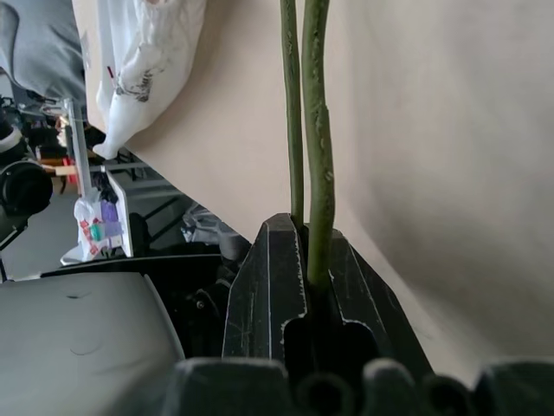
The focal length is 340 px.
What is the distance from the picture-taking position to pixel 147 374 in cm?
21.5

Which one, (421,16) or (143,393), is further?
(143,393)

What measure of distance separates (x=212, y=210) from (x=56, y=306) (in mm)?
141

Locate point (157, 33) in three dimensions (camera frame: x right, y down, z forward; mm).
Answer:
(-52, -78, 152)

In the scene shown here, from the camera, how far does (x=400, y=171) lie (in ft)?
0.313

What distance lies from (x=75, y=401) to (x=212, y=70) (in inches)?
7.74

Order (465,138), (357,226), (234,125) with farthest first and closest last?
(234,125) → (357,226) → (465,138)

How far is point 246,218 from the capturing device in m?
0.174

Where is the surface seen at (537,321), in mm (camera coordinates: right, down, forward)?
(58, 25, 74)

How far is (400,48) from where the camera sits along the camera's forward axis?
0.090 m

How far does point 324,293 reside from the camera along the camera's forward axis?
0.217 ft

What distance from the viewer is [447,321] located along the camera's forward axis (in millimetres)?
91

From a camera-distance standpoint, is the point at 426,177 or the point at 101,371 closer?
the point at 426,177

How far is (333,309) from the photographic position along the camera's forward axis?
6.2cm

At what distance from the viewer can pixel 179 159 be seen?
24.0 centimetres

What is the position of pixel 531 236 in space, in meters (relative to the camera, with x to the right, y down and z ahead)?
(0.055, 0.006, 0.071)

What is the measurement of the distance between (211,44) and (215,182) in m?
0.072

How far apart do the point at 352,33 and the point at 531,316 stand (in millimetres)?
88

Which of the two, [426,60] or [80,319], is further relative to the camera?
[80,319]

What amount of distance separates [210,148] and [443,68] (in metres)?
0.135

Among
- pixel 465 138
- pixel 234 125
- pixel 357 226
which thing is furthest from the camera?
pixel 234 125

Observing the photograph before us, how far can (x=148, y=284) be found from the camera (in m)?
0.285

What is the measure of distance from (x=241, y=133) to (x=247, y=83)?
2.3 cm
